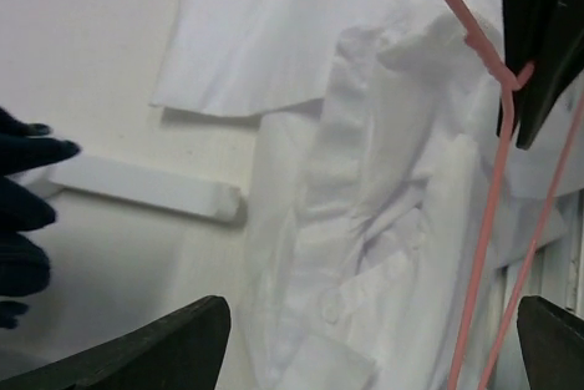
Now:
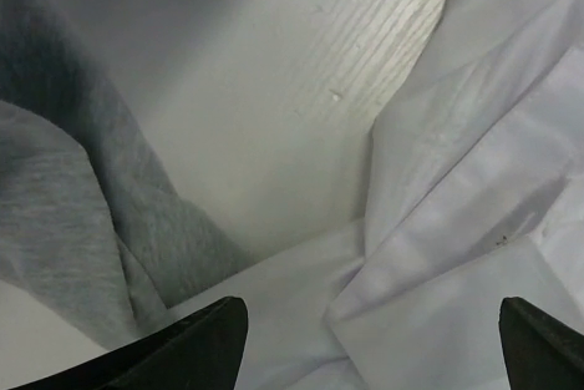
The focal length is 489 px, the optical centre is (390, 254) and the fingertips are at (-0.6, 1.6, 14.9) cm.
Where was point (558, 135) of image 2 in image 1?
[320, 270]
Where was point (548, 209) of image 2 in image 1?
[341, 311]
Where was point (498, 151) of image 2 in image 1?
[295, 296]
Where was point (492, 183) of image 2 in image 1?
[303, 313]
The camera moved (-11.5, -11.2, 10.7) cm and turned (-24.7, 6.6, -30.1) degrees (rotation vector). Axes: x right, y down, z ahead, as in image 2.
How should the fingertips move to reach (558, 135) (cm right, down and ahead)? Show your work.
Match in image 1: (320, 270)
Lens distortion: small
Corrected for the turn = (320, 270) rotated by (24.7, -6.6, 30.1) degrees = (314, -4)
Parallax in x = 314 - 558 = -244 px
Pixels from centre = 314 - 390 = -76 px
Depth = (focal length * move right - pixels from centre * move ahead) / parallax = (489 * (-11.5) - (-76) * 10.7) / (-244) = (-5623.5 - (-813.2)) / (-244) = -4810.3 / (-244) = 19.7 cm
Right of the camera = (x - centre x) * depth / focal length = (558 - 390) * 19.7 / 489 = 6.8 cm
Down from the camera = (y - centre y) * depth / focal length = (135 - 254) * 19.7 / 489 = -4.8 cm
Offset = (right, down, depth) - fingertips = (6.8, -4.8, 19.7) - (-0.6, 1.6, 14.9) = (7.4, -6.4, 4.8) cm
Would closing now pinch that exact spot? no
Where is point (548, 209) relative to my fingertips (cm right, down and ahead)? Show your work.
Match in image 1: (341, 311)
Lens distortion: small
Corrected for the turn = (341, 311) rotated by (24.7, -6.6, 30.1) degrees = (314, 52)
Parallax in x = 314 - 548 = -234 px
Pixels from centre = 314 - 390 = -76 px
Depth = (focal length * move right - pixels from centre * move ahead) / parallax = (489 * (-11.5) - (-76) * 10.7) / (-234) = (-5623.5 - (-813.2)) / (-234) = -4810.3 / (-234) = 20.6 cm
Right of the camera = (x - centre x) * depth / focal length = (548 - 390) * 20.6 / 489 = 6.7 cm
Down from the camera = (y - centre y) * depth / focal length = (209 - 254) * 20.6 / 489 = -1.9 cm
Offset = (right, down, depth) - fingertips = (6.7, -1.9, 20.6) - (-0.6, 1.6, 14.9) = (7.3, -3.5, 5.7) cm
Would closing now pinch that exact spot? no
